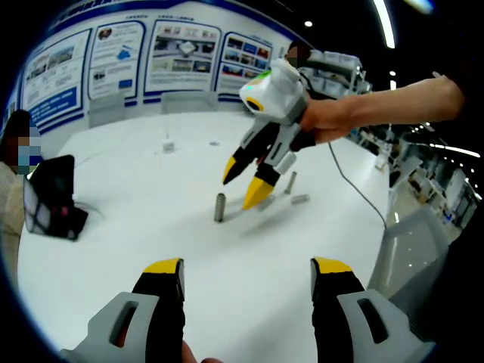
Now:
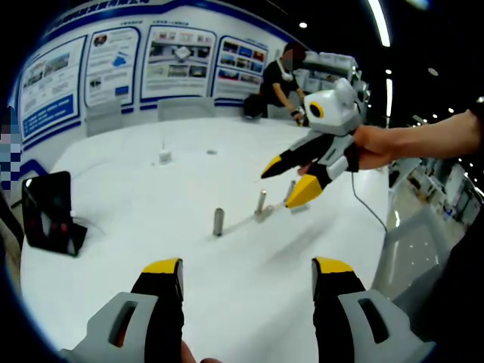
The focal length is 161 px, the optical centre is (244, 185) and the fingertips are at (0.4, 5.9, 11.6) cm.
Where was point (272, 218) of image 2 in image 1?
[273, 207]
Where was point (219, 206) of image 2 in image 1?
[221, 192]
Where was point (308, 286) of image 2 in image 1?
[307, 285]
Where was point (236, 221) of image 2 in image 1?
[237, 208]
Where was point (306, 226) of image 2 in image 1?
[306, 216]
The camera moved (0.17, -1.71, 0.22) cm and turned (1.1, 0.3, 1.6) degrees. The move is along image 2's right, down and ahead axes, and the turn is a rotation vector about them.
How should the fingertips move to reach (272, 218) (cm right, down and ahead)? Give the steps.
Same point in image 1: (273, 207)
Lens distortion: small
Without the rotation = (273, 207) rotated by (-1.1, -0.3, -1.6) degrees = (273, 209)
Parallax in y = 209 - 218 = -9 px, too small to triangulate
Depth by eye ≈ 32.4 cm
Right of the camera ≈ 5.7 cm
Down from the camera ≈ 6.8 cm
Offset = (right, down, depth) - fingertips = (5.7, 6.8, 32.4) - (0.4, 5.9, 11.6) = (5.3, 0.9, 20.8) cm
Between the fingers? no
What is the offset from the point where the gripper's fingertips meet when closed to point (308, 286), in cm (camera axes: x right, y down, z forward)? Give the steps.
Same point in image 1: (307, 285)
Lens distortion: too large to triangulate
Depth by eye ≈ 20.0 cm
Right of the camera ≈ 9.9 cm
Down from the camera ≈ 15.9 cm
Offset = (right, down, depth) - fingertips = (9.9, 15.9, 20.0) - (0.4, 5.9, 11.6) = (9.5, 10.0, 8.4) cm
Between the fingers? no
